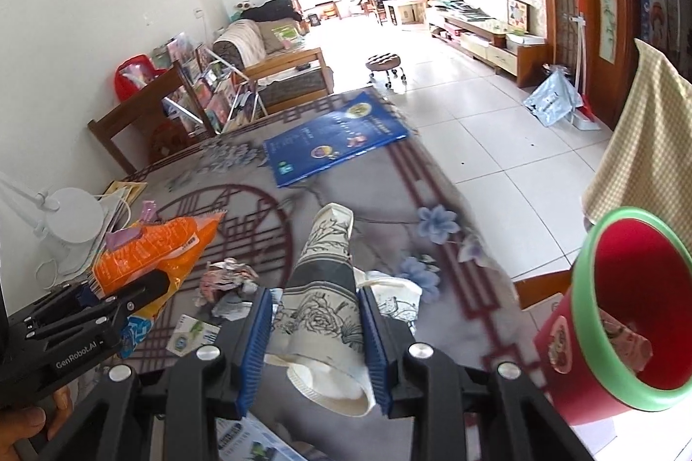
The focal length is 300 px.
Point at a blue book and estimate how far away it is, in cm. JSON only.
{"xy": [336, 142], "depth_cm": 55.2}
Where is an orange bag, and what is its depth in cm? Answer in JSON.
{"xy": [150, 250], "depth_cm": 18.3}
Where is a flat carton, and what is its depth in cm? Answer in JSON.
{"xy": [263, 456], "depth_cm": 20.1}
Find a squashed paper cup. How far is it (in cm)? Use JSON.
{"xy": [324, 289], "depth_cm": 11.5}
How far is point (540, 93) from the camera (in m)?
1.560
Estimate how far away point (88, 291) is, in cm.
17.7
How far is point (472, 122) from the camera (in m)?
1.725
